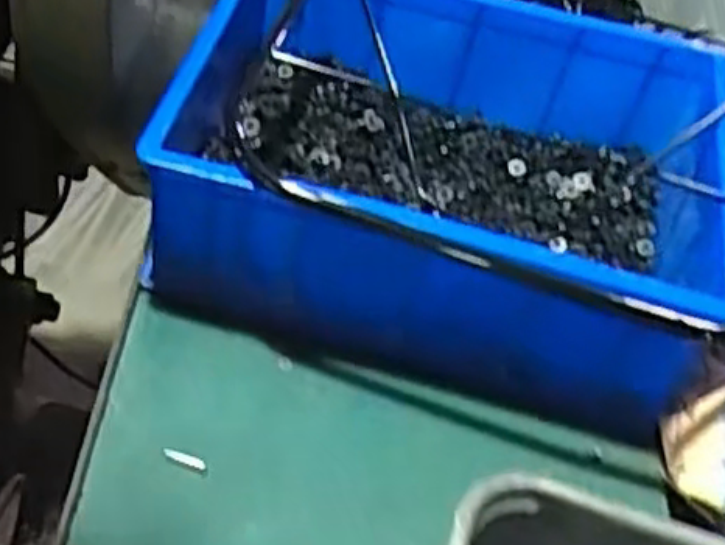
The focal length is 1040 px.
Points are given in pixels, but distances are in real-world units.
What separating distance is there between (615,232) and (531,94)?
13.7 cm

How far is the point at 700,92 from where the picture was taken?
0.855 m

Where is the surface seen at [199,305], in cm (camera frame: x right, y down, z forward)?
(-12.2, 2.5, 77.8)

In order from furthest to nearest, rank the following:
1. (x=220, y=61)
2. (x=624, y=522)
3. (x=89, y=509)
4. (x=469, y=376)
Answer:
(x=220, y=61)
(x=469, y=376)
(x=89, y=509)
(x=624, y=522)

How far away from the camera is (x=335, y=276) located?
72.0 cm

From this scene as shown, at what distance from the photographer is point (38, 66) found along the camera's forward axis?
2.687 feet

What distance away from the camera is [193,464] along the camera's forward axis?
0.693 m

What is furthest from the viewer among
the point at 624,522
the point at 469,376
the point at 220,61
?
the point at 220,61

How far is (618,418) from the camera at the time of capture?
30.34 inches

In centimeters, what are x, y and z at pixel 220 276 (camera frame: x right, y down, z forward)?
(-10.3, 0.3, 75.4)

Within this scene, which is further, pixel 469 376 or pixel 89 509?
pixel 469 376

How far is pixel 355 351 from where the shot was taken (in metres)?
0.771

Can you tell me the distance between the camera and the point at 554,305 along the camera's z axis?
2.289ft

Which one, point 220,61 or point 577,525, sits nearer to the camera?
point 577,525

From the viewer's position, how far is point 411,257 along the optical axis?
2.267 feet

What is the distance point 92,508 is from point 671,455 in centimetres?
37.9

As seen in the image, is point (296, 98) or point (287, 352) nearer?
point (287, 352)

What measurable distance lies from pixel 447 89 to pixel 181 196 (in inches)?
13.44

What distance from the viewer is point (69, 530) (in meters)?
0.649

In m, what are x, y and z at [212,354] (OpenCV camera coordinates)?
(-0.109, 0.059, 0.754)

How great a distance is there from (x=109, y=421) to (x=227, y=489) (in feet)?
0.313

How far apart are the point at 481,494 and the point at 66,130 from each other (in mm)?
497

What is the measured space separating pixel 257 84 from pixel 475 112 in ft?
0.640
